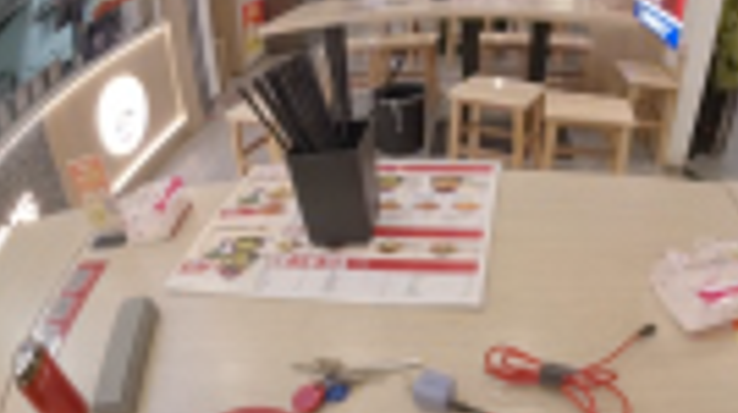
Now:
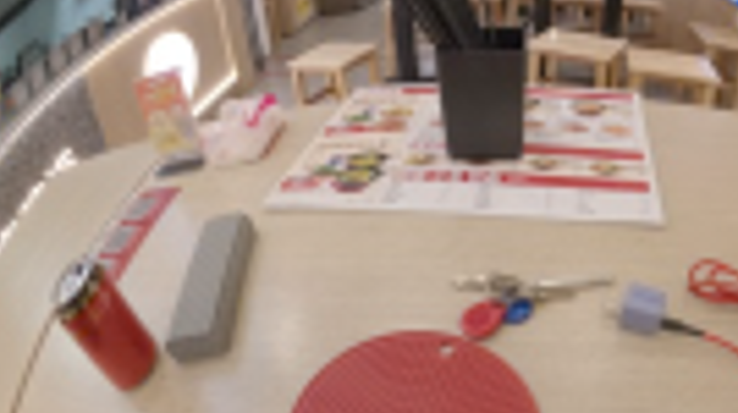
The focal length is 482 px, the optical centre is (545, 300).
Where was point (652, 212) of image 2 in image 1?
[473, 293]
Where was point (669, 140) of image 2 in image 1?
[513, 213]
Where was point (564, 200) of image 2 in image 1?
[398, 285]
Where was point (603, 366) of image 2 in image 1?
out of view
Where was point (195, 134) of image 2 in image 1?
[118, 213]
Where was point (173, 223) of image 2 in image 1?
[102, 295]
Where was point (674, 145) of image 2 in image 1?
[517, 219]
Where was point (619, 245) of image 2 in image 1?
[437, 328]
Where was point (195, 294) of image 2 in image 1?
[110, 369]
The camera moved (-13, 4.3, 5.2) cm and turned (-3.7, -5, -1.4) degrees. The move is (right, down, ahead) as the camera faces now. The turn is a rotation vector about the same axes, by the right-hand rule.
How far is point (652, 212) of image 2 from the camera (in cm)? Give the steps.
Match in image 1: (473, 293)
Lens distortion: small
Without the rotation = (473, 293) rotated by (3.7, 5, 1.4) degrees = (516, 261)
Parallax in x = 516 − 652 = -136 px
Pixels from centre = 516 − 545 = -29 px
Depth = (focal length × move right − pixels from centre × move ahead) ÷ parallax = (482 × (-13) − (-29) × 5.2) ÷ (-136) = (-6266 − (-150.8)) ÷ (-136) = -6115.2 ÷ (-136) = 45.0 cm
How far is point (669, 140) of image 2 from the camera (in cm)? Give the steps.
Match in image 1: (513, 213)
Lens distortion: too large to triangulate
Depth ≈ 54.6 cm
